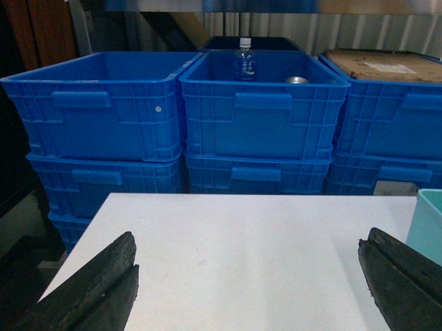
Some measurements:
Input: distance from pixel (207,219) to pixel (303,68)?
(A) 60.1 cm (B) 29.3 cm
Output: (A) 60.1 cm
Input: Camera-wise, pixel (60,130) or the white table at (241,234), which is closer?
(A) the white table at (241,234) (B) pixel (60,130)
Output: (A) the white table at (241,234)
Input: Identify whichever of pixel (411,67) and pixel (342,84) lies farther from the camera.
(A) pixel (342,84) (B) pixel (411,67)
Output: (B) pixel (411,67)
Input: What's the distance from my viewpoint to pixel (303,68)?
(A) 53.8 cm (B) 136.4 cm (C) 85.7 cm
Output: (C) 85.7 cm
Input: Who is nearer to the camera, pixel (369,197) or pixel (292,261)?
(A) pixel (369,197) (B) pixel (292,261)
Output: (B) pixel (292,261)
Input: How far into the scene is pixel (207,219), counting from the camera?
(A) 32.3 cm (B) 50.2 cm
Output: (B) 50.2 cm
Input: Checking: how far is the white table at (241,234) from pixel (411,67)?
(A) 34.1 cm (B) 63.2 cm (C) 117.2 cm (D) 18.4 cm
Output: (B) 63.2 cm
Input: From pixel (342,84), how far is pixel (369,197)?
(A) 47.7 cm (B) 23.2 cm
Output: (B) 23.2 cm
